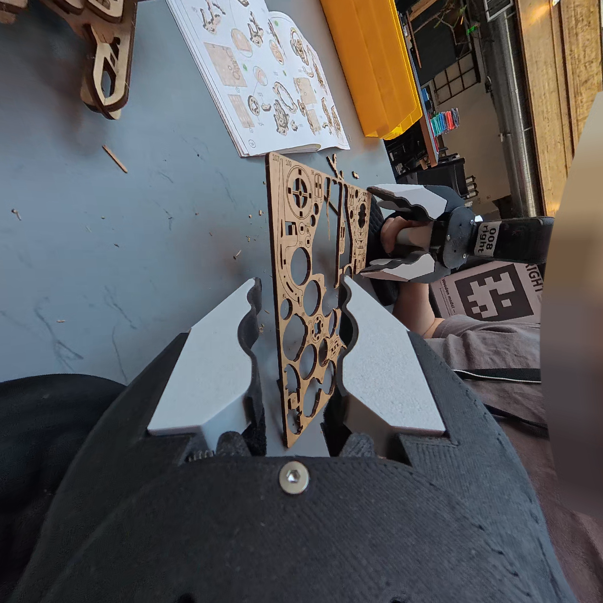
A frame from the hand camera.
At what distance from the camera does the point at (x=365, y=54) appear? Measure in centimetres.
45.8
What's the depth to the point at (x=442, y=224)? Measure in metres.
0.293
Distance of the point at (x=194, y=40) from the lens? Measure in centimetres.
17.4
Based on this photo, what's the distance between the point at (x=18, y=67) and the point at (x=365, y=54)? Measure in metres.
0.555
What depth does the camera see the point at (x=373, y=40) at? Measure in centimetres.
44.4
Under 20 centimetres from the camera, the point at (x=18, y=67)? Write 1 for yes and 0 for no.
1
